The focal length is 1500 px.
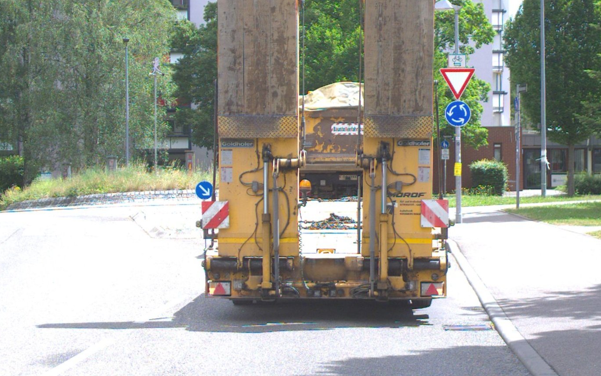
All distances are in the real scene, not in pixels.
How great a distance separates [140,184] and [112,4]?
26.9m

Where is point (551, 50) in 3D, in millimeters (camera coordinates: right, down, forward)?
(8763, -4781, 52462)

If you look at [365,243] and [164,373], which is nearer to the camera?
[164,373]

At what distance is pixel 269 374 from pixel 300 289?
346 cm

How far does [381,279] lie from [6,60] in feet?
217

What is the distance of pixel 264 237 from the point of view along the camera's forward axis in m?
15.2

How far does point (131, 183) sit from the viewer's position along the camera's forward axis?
2128 inches

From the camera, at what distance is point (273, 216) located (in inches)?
592

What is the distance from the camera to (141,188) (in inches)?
2117

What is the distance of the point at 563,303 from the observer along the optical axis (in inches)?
683

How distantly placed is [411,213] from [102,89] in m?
65.7

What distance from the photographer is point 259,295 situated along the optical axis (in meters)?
15.5

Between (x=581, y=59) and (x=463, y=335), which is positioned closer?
(x=463, y=335)

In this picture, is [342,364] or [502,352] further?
[502,352]

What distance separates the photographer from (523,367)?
40.5 ft

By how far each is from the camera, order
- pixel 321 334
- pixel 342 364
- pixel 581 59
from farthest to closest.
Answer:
pixel 581 59, pixel 321 334, pixel 342 364

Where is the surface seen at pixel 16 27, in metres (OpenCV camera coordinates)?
(-14.97, -8.41, 78.85)

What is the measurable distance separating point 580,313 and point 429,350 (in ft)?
10.1

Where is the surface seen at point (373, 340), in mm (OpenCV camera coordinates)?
(697, 1441, 14287)

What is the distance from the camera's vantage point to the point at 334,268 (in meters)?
15.4

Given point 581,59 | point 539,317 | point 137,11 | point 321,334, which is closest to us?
point 321,334

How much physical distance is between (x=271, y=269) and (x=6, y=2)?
2595 inches

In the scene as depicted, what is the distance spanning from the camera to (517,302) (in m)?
17.9
